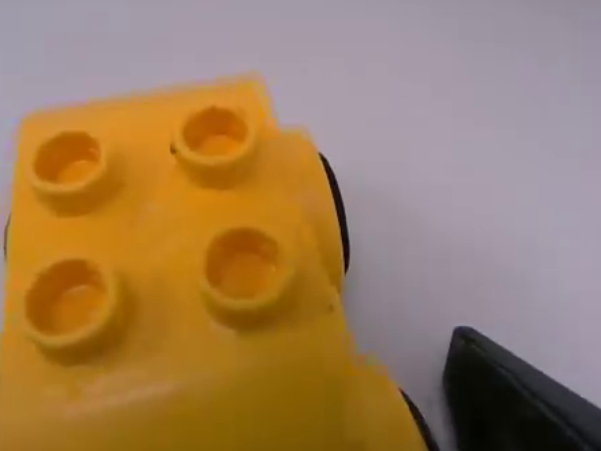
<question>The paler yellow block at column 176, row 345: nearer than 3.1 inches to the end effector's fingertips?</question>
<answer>yes</answer>
